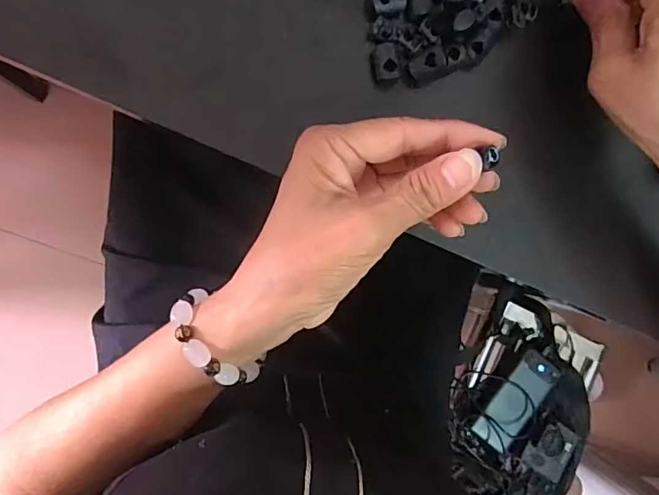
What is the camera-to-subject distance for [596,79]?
0.254m

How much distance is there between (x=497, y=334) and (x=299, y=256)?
61.1 centimetres

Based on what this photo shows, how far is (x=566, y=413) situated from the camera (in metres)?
0.732

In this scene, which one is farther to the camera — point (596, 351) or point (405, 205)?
point (596, 351)

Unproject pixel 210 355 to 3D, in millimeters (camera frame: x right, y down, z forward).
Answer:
(-56, 50, 234)

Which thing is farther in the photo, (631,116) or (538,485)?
(538,485)

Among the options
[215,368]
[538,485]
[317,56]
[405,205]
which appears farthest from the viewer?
[538,485]

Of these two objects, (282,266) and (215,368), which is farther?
(215,368)

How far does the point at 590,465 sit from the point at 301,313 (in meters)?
1.084

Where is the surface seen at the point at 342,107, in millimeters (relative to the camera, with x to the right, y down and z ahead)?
(8, -83, 285)

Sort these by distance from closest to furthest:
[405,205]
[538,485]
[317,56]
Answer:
[405,205] → [317,56] → [538,485]

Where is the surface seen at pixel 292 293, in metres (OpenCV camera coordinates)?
(-0.015, 0.019, 0.210)

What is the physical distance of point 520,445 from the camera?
69.7 cm

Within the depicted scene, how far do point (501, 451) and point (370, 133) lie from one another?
0.626 meters

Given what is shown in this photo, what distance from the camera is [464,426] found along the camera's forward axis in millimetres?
716

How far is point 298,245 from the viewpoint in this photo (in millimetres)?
207

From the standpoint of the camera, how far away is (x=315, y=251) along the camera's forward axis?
20.4 centimetres

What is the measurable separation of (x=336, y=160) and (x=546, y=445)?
0.653m

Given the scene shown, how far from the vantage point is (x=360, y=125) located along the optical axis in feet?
0.730

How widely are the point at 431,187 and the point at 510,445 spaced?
2.006 feet

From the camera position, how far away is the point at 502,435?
2.290 ft

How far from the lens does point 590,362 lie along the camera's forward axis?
2.509 feet
